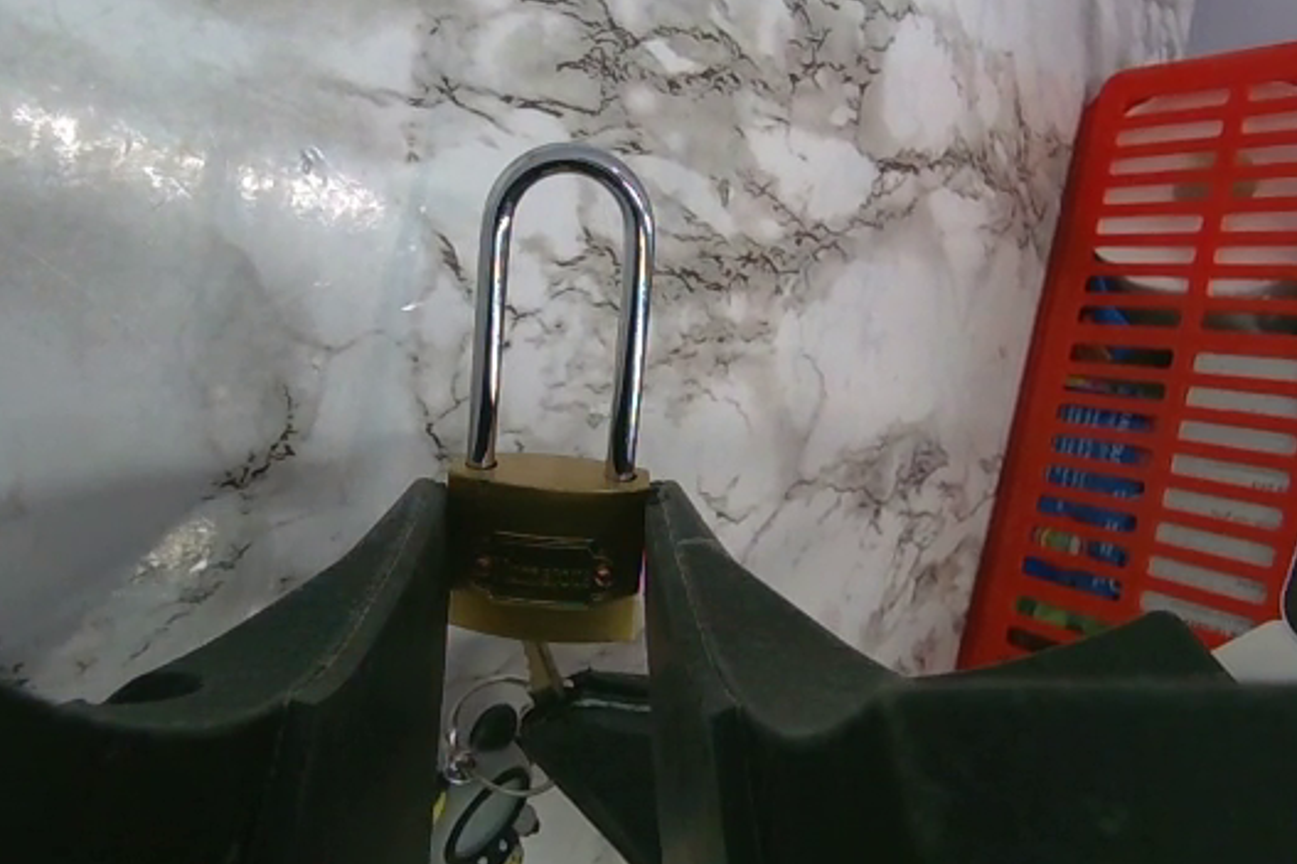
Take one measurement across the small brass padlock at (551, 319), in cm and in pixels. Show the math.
True size ≈ 7.4 cm
Edge pixels: (545, 641), (555, 146)
Apparent size = √((555 − 545)² + (641 − 146)²) = 495 px
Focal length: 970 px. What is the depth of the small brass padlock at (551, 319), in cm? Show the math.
Distance from the camera = focal length × true size / apparent size = 970 × 7.4 / 495 = 14.5 cm
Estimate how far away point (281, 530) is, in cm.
16.1
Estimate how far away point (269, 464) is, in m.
0.16
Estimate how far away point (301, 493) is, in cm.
16.3
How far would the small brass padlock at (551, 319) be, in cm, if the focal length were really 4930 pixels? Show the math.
Distance from the camera = focal length × true size / apparent size = 4930 × 7.4 / 495 = 73.7 cm
